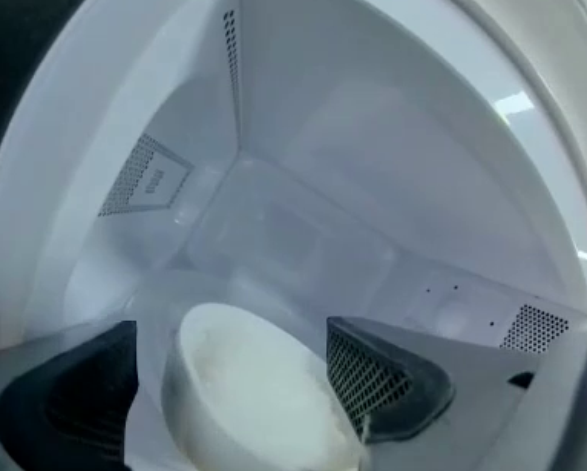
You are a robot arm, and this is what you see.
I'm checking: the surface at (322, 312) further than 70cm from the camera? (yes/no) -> no
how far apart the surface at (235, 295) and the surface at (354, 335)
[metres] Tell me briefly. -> Going straight from the surface at (235, 295) to the surface at (354, 335) covers 0.234m.
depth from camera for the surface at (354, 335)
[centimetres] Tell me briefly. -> From where the picture was taken, the surface at (354, 335) is about 7.4cm away.
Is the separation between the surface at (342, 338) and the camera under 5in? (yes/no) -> yes
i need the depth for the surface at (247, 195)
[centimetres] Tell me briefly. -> The surface at (247, 195) is at a depth of 28.8cm.
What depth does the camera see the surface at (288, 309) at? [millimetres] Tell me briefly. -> The distance from the camera to the surface at (288, 309) is 325mm.
